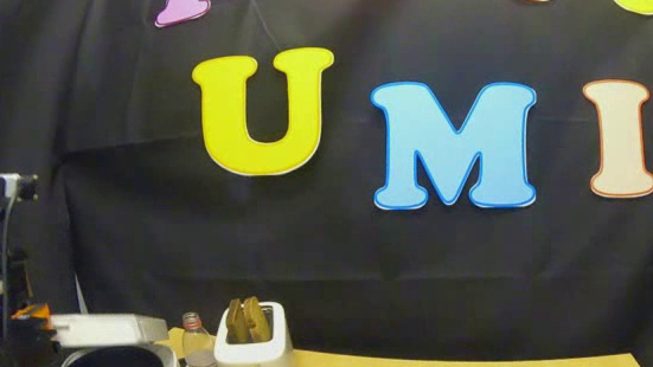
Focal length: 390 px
closest to cam between point (461, 336) and the holder at (256, 354)? holder at (256, 354)
depth of point (591, 348)
Give it in m. 0.680
I need to know if point (376, 115) is closer than 0.6 meters to the camera. No
How far away does point (399, 154) sit from the point where this was shot, in m? 0.788
Give me the depth of point (382, 160). Give it in m. 0.798
How much distance separates the camera from point (597, 148), in m? 0.676
How far does point (404, 88) lie from the point of view of this shot, in m? 0.776
Q: distance between point (597, 148) and point (399, 154), in m? 0.444
